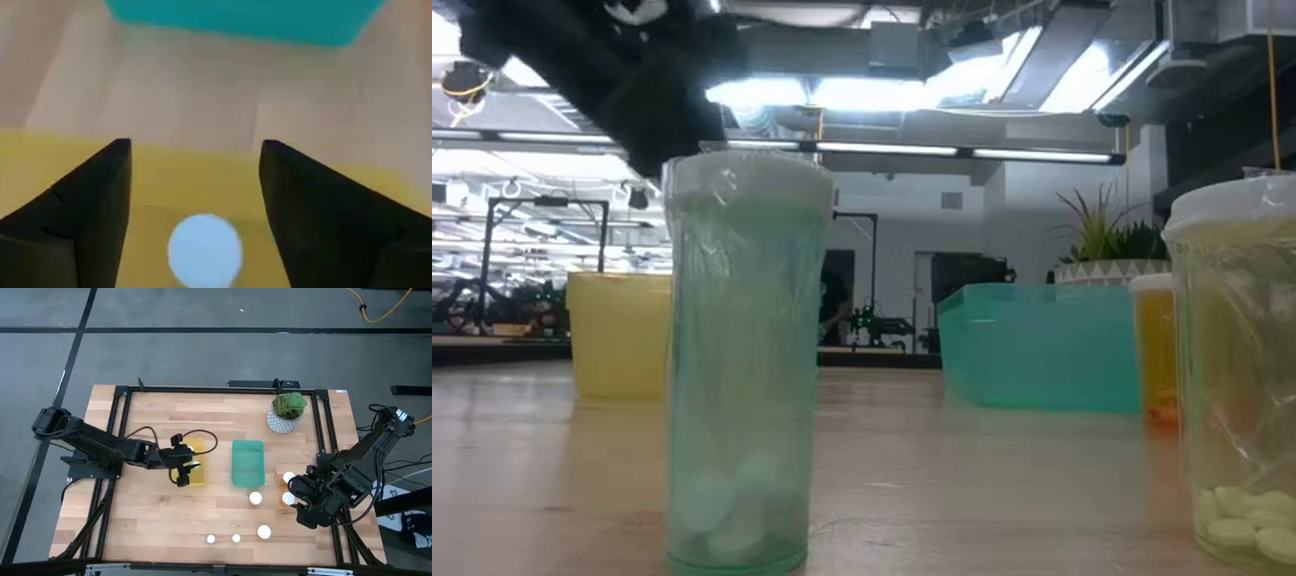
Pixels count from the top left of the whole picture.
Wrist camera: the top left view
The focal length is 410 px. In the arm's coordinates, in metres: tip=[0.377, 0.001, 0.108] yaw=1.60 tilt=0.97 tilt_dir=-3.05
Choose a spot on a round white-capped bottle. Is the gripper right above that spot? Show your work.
Round white-capped bottle: at (204, 252)
Spot straight below the gripper: (198, 223)
Offset right in the image ≈ 0.002 m
Offset up in the image ≈ -0.010 m
Image right, in the arm's axes = (cos(yaw), sin(yaw)) = (cos(1.60), sin(1.60)) = (-0.029, 1.000)
Image up, in the arm's axes = (-sin(yaw), cos(yaw)) = (-1.000, -0.029)
Move = offset right × image right + offset up × image up = 0.002 × (-0.029, 1.000) + (-0.010) × (-1.000, -0.029) = (0.010, 0.002) m
New position = tip + move = (0.377, 0.001) + (0.010, 0.002) = (0.387, 0.003) m
Length of the move = √(0.010² + 0.002²) = 0.010 m
Lined up (within 0.02 m)? 0.010 < 0.02, so yes
